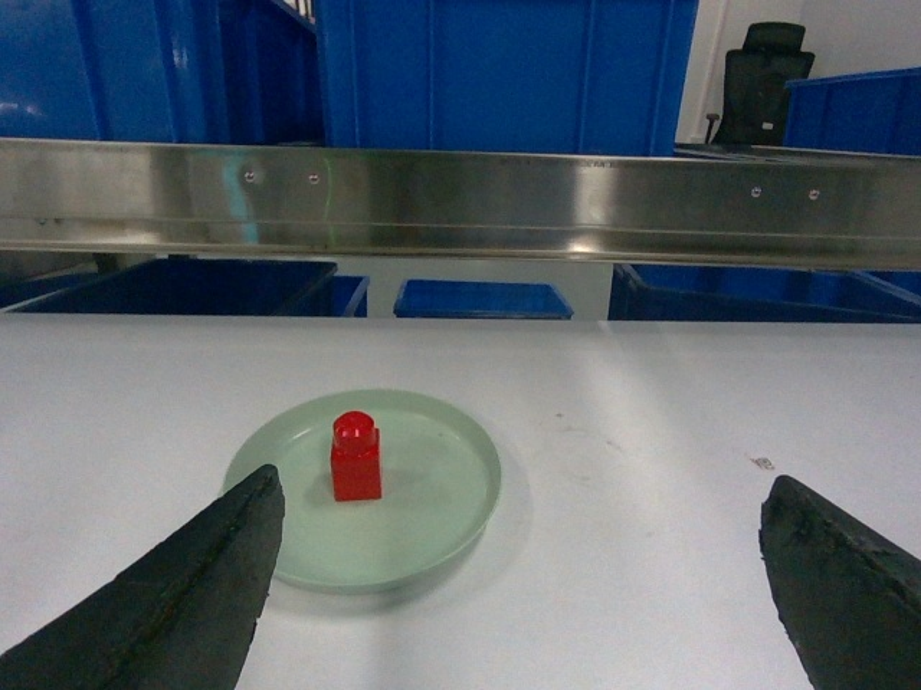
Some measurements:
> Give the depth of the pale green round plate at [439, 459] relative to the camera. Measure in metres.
0.417 m
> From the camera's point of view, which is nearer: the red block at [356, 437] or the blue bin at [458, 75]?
the red block
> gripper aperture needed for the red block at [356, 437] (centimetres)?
3.0 cm
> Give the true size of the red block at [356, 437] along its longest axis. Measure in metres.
0.059 m
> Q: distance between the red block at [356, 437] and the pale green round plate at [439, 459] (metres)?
0.079 m
